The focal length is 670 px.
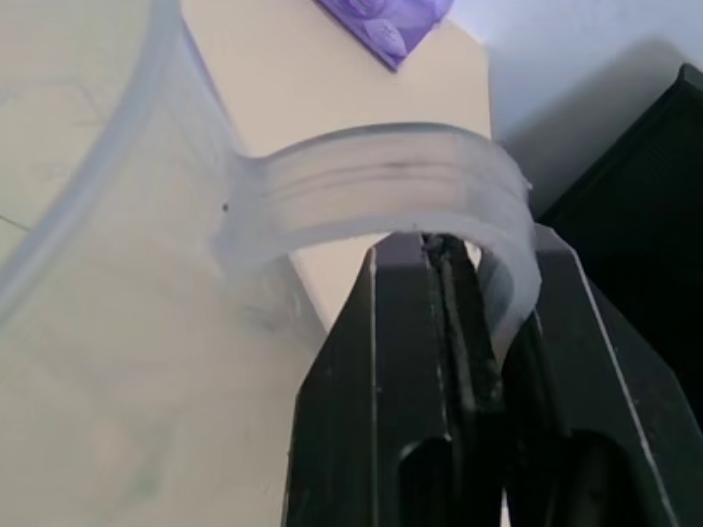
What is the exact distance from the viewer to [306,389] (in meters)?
0.063

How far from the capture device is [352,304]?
0.068 m

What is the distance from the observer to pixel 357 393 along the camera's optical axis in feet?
0.202

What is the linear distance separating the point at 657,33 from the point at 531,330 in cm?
70.5

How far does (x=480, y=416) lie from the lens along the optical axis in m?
0.060

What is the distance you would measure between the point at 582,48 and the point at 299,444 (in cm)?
71.2

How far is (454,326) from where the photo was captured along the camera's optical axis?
0.066 m

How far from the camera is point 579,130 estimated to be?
766 mm

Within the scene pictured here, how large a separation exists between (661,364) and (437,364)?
22 mm

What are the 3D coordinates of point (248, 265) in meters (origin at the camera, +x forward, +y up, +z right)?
(0.072, 0.000, -0.011)

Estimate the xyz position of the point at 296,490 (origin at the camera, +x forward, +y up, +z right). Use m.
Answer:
(0.061, -0.021, -0.005)

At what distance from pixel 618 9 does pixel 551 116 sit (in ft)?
0.472

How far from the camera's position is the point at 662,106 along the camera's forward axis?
0.683 meters

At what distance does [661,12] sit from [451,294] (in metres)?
0.690

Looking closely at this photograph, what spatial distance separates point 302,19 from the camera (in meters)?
0.481

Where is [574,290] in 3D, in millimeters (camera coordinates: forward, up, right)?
(68, -3, 23)

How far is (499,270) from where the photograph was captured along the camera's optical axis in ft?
0.216
